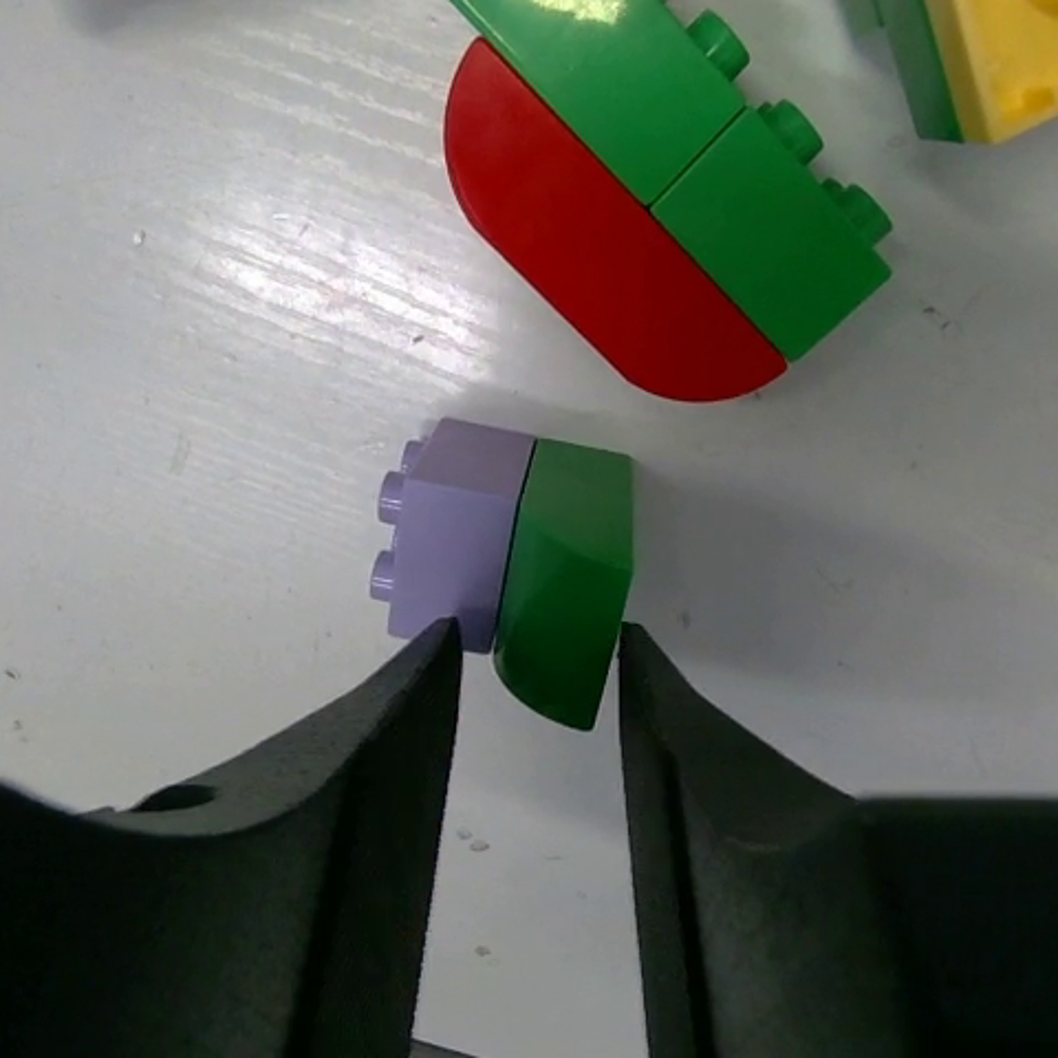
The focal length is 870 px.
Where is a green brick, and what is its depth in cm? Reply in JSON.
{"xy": [569, 552], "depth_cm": 13.2}
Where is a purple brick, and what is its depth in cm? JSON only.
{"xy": [452, 494], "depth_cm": 14.2}
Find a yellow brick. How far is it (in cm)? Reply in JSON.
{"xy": [1026, 60], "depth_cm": 9.5}
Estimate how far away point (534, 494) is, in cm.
14.4
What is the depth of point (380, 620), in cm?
19.0
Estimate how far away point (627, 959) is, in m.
0.231
